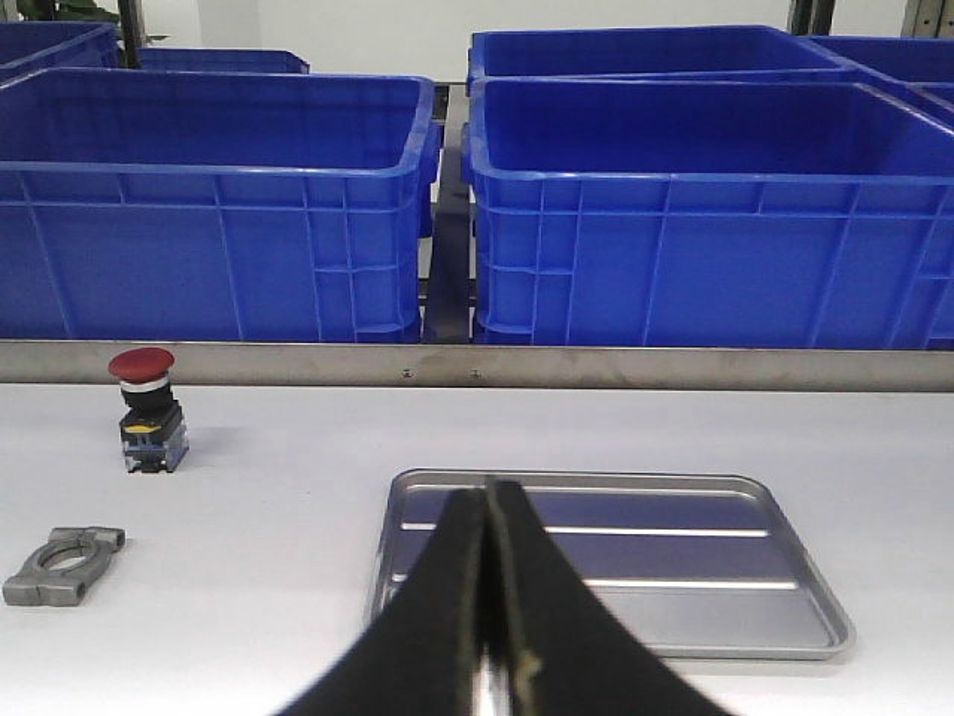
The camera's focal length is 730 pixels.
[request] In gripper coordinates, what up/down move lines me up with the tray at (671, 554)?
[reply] 186 millimeters down.
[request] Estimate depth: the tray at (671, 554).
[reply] 414 millimeters.
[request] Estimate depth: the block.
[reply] 403 millimeters.
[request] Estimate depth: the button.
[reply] 470 millimeters.
